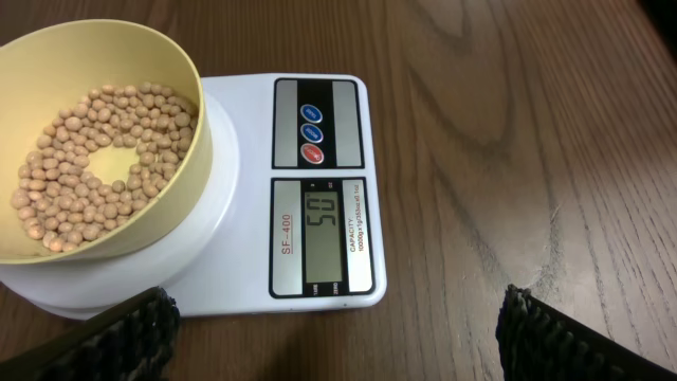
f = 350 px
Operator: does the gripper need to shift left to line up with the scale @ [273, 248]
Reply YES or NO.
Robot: YES
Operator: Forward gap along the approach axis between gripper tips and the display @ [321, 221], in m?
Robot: Looks like 0.097 metres.
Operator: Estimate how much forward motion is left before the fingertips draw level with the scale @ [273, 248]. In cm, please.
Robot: It's 8.3 centimetres.
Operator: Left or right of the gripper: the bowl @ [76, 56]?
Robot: Hmm, left.
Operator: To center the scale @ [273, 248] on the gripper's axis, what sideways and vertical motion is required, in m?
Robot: Move 0.036 metres left and 0.037 metres down.
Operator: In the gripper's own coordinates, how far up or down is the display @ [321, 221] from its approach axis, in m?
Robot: The gripper should go 0.029 metres down.
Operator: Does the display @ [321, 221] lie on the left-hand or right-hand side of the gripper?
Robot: Hmm, left.
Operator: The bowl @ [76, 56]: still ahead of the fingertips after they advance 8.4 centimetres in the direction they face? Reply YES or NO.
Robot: YES
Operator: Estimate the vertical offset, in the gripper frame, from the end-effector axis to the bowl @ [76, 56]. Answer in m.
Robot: Shift 0.057 metres up.
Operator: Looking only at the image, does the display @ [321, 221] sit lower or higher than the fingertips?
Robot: The display @ [321, 221] is higher in the image.
